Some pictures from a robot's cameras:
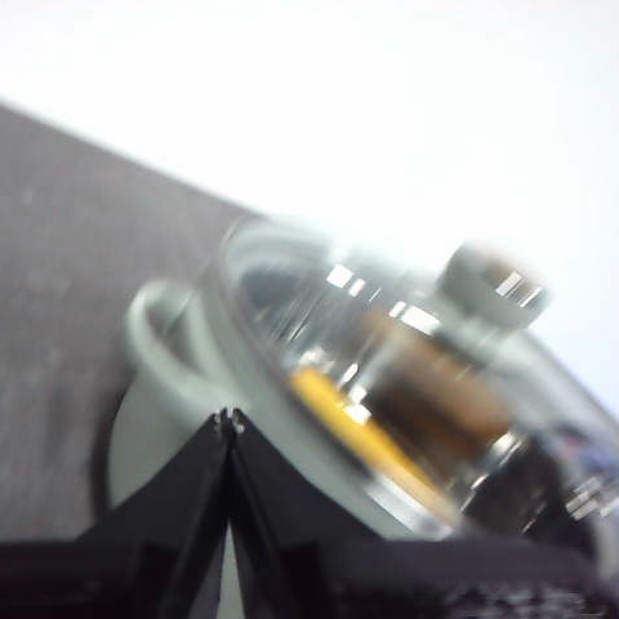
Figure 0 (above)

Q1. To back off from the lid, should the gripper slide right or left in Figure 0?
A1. left

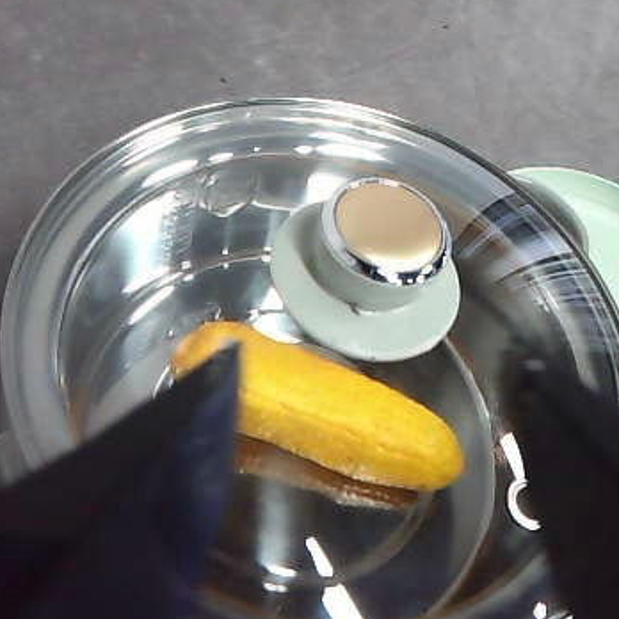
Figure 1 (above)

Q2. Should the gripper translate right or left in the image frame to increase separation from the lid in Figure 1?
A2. right

